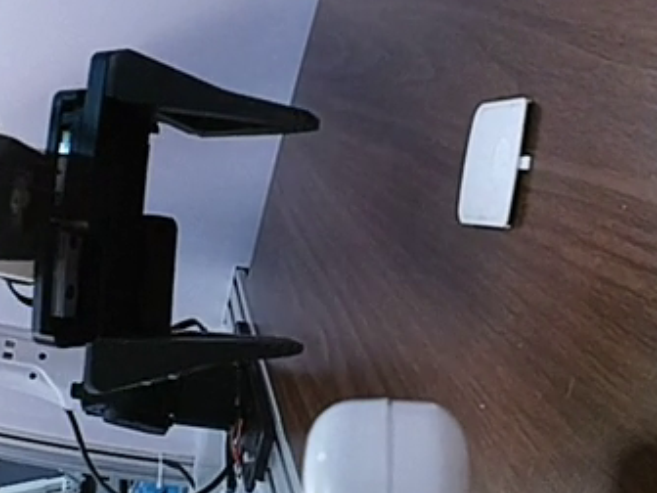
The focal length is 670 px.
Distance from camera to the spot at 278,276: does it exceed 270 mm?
Yep.

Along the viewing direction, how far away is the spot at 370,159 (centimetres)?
Approximately 40.2 cm.

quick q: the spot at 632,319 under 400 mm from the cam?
Yep.

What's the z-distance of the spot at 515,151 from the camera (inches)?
Approximately 9.3 in.

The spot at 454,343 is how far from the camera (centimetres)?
That's 26.2 cm.

